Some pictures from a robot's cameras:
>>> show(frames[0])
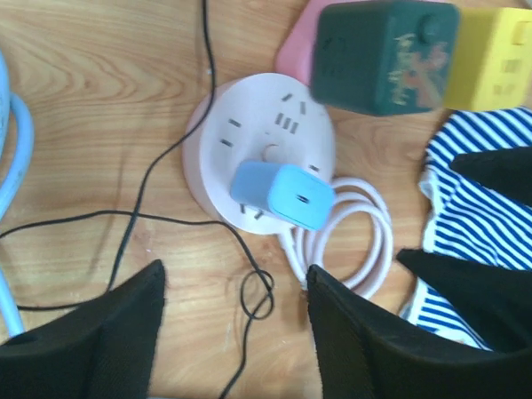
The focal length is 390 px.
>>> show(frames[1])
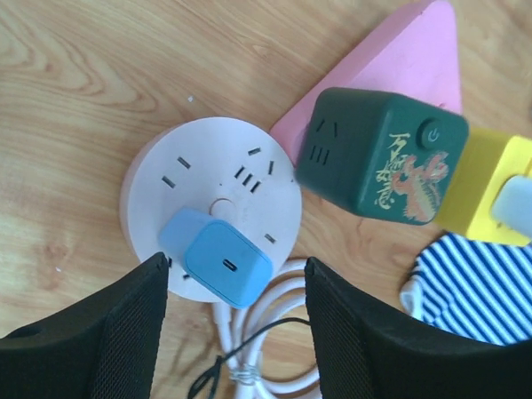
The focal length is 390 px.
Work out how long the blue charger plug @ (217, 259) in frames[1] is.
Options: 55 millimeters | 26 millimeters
55 millimeters
